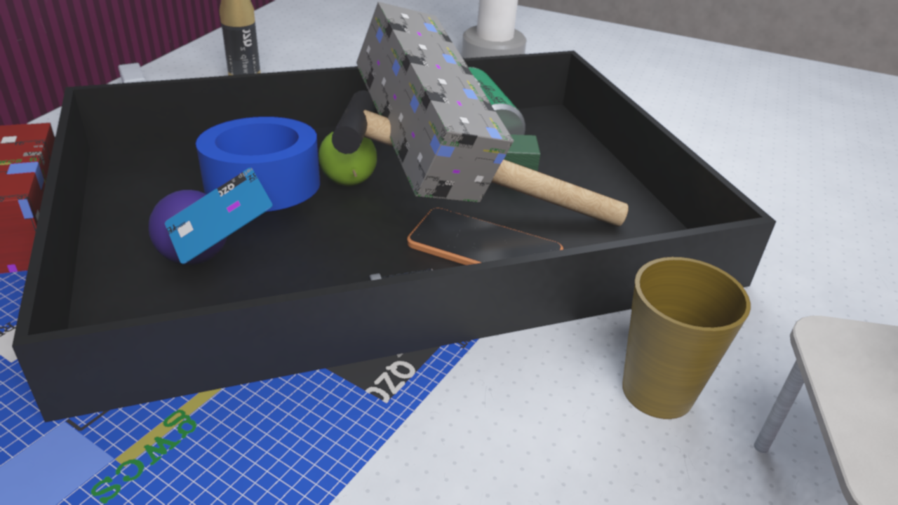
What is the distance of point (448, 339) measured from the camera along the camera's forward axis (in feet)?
1.910

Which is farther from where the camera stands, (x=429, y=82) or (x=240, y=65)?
(x=240, y=65)

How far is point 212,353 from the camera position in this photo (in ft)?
1.681

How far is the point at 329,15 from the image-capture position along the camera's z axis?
1192 millimetres

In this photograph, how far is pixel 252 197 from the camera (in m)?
0.586

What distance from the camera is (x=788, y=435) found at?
53.2 centimetres

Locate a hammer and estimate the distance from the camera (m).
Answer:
(506, 175), 0.701 m

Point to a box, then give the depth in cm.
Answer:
[431, 105], 61.4 cm

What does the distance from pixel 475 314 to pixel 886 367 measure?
0.930 ft

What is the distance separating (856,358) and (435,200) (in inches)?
16.99

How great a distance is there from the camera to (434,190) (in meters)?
0.634

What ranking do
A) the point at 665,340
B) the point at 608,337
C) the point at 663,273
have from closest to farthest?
the point at 665,340 < the point at 663,273 < the point at 608,337

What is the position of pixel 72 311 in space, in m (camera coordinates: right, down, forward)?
(-0.311, 0.048, 0.587)

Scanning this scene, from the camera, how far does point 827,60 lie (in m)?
2.860

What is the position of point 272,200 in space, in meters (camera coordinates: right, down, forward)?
(-0.159, -0.046, 0.641)

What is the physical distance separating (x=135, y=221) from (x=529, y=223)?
388 mm

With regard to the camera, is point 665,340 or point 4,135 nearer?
point 665,340

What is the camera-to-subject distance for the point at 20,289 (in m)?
0.609

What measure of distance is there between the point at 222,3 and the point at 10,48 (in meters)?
0.306
